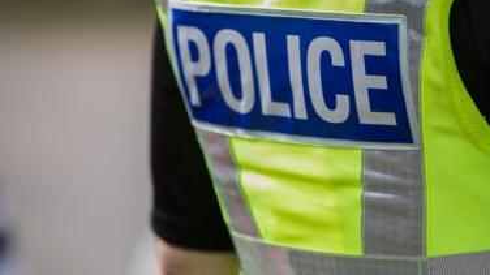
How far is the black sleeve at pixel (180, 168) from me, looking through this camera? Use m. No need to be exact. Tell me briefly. Roughly 1.9 metres.
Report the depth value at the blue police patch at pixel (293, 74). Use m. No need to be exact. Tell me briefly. About 1.7 metres from the camera.
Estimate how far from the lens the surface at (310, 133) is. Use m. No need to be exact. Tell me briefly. I'd say 1.7 metres.
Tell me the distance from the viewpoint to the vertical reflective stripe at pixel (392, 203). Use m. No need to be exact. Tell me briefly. 1.6 metres or so.
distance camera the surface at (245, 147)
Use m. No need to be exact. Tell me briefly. Somewhere near 1.7 metres.
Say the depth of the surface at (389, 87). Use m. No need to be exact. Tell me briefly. Around 1.6 metres.
